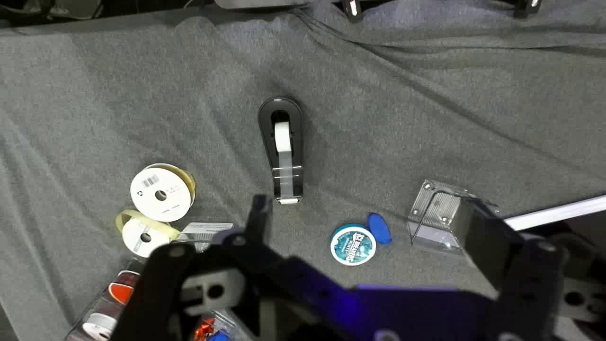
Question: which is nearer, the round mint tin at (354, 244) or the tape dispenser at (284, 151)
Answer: The tape dispenser

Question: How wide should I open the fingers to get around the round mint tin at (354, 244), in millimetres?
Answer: ~80 mm

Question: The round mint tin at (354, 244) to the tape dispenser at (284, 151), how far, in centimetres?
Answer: ~21.3 cm

